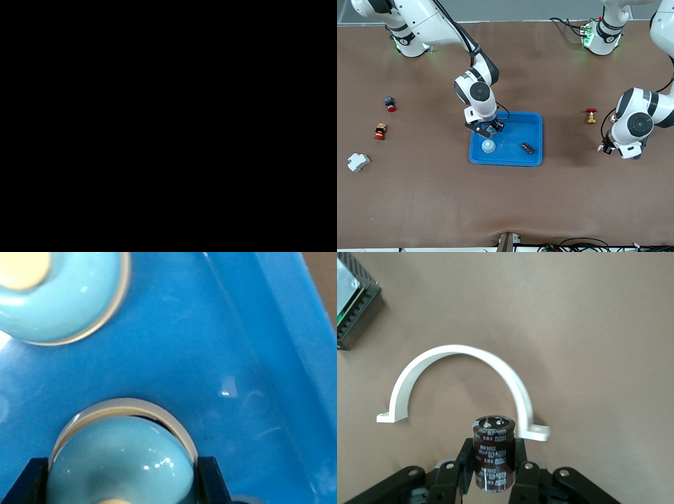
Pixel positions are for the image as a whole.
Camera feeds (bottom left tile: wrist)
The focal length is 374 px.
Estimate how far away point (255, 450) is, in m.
0.160
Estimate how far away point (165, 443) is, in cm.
12.9
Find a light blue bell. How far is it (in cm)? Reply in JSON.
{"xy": [120, 486], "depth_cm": 12.2}
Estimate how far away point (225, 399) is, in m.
0.159
